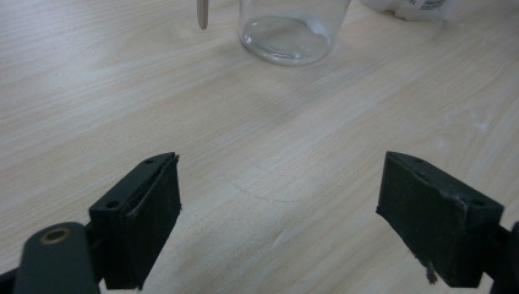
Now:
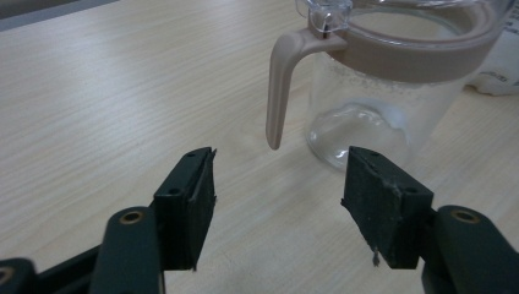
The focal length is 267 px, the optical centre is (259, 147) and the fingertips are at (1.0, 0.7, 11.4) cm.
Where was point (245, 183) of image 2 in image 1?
[178, 63]
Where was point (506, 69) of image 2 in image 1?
out of view
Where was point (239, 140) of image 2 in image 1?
[177, 32]
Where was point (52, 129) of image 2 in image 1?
out of view
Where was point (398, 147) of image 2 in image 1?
[319, 47]
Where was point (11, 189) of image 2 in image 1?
out of view
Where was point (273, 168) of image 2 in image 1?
[205, 54]
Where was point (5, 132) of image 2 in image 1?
out of view
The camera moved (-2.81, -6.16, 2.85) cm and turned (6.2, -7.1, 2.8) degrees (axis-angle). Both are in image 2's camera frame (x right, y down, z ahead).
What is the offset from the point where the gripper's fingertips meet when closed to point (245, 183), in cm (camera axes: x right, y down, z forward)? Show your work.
Same point in image 1: (178, 63)
Lens distortion: small
With the camera's turn undone = (178, 63) rotated by (-6.2, 7.1, -2.8) degrees = (212, 99)
Shift in y = 99 - 183 = -84 px
Pixels from centre = 99 - 147 = -48 px
Depth = (focal length · move down - pixels from centre · move ahead) / shift = (267 · (-6.16) - (-48) · 2.85) / (-84) = (-1644.72 - (-136.8)) / (-84) = -1507.92 / (-84) = 18.0 cm
Right of the camera = (x - centre x) · depth / focal length = (245 - 259) · 18.0 / 267 = -0.9 cm
Down from the camera = (y - centre y) · depth / focal length = (183 - 147) · 18.0 / 267 = 2.4 cm
Offset = (right, down, depth) - fingertips = (-0.9, 2.4, 18.0) - (1.0, 0.7, 11.4) = (-1.9, 1.7, 6.6) cm
Between the fingers? no
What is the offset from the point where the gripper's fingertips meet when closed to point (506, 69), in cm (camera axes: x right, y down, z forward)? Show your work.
Same point in image 1: out of view, so can't triangulate
Depth by eye ≈ 21.2 cm
Right of the camera ≈ 19.8 cm
Down from the camera ≈ -6.3 cm
Offset = (right, down, depth) - fingertips = (19.8, -6.3, 21.2) - (1.0, 0.7, 11.4) = (18.8, -7.0, 9.8) cm
Between the fingers? no
